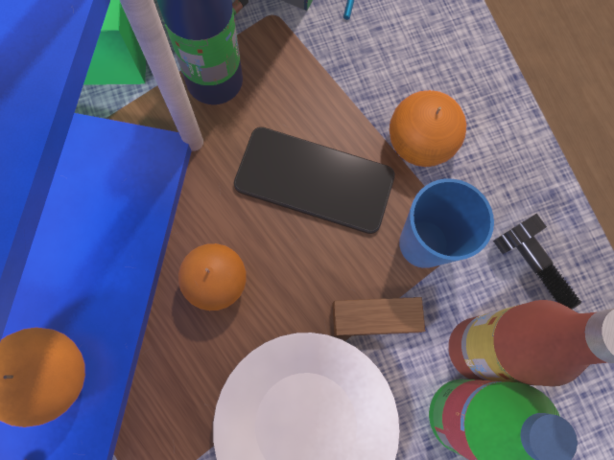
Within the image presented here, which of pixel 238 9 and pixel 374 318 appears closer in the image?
pixel 374 318

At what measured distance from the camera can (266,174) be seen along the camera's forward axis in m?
0.540

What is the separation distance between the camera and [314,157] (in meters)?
0.546

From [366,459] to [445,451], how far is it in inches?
2.93

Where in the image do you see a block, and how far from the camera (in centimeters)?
(378,316), 49.8 centimeters

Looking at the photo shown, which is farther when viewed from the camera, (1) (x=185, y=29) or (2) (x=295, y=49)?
(2) (x=295, y=49)

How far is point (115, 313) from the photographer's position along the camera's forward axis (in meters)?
0.491

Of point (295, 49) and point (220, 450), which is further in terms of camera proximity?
point (295, 49)

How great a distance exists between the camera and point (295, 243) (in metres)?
0.532

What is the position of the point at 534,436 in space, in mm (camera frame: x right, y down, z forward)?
(140, 127, 333)

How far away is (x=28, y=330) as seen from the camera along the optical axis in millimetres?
435

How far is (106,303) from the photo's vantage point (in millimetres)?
493

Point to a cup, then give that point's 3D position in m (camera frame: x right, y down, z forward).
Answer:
[446,224], at (0.135, -0.005, 0.523)

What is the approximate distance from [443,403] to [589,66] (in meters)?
1.254

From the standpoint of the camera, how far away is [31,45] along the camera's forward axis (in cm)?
27.5

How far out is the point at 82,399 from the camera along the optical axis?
1.547 feet

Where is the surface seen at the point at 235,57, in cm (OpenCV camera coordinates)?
(-6.8, -16.4, 51.4)

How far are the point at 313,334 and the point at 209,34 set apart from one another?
0.277 metres

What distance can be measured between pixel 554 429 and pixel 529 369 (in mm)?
43
